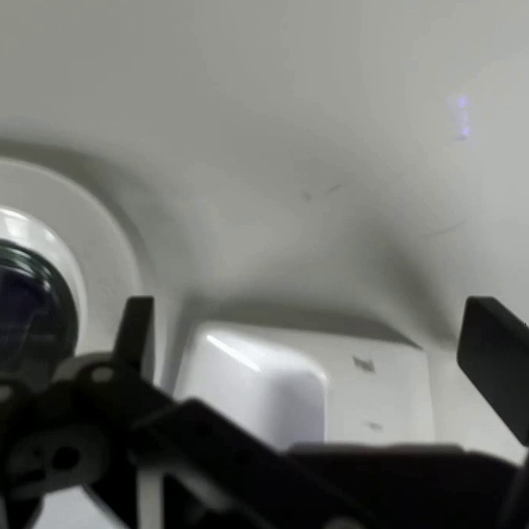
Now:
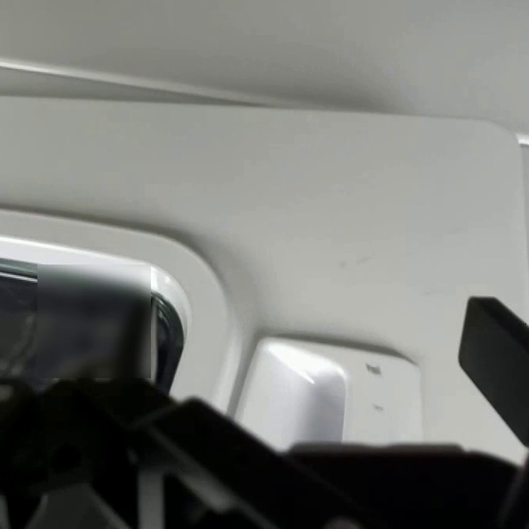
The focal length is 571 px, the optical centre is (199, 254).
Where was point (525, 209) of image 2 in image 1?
[522, 83]
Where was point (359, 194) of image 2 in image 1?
[310, 78]
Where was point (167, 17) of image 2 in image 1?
out of view
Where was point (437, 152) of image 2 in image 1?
[409, 11]
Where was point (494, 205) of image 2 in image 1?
[486, 81]
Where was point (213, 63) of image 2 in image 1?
out of view
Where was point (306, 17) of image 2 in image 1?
out of view
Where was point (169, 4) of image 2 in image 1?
out of view
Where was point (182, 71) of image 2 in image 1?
out of view
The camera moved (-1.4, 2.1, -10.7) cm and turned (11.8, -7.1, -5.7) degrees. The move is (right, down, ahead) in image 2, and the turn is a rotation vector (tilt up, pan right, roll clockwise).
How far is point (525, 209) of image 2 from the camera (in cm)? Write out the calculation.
In image 1: (522, 83)
Lens distortion: small
Without the rotation = (522, 83) rotated by (-11.8, 7.1, 5.7) degrees = (620, 234)
Disparity in x = 620 - 525 = 95 px
Pixels from centre = 620 - 199 = 421 px
Depth = (focal length * move right - pixels from centre * move ahead) / disparity = (571 * (-1.4) - 421 * (-10.7)) / 95 = (-799.4 - (-4504.7)) / 95 = 3705.3 / 95 = 39.0 cm
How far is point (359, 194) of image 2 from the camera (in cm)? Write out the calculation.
In image 1: (310, 78)
Lens distortion: small
Without the rotation = (310, 78) rotated by (-11.8, 7.1, 5.7) degrees = (391, 212)
Disparity in x = 391 - 359 = 32 px
Pixels from centre = 391 - 199 = 192 px
Depth = (focal length * move right - pixels from centre * move ahead) / disparity = (571 * (-1.4) - 192 * (-10.7)) / 32 = (-799.4 - (-2054.4)) / 32 = 1255 / 32 = 39.2 cm
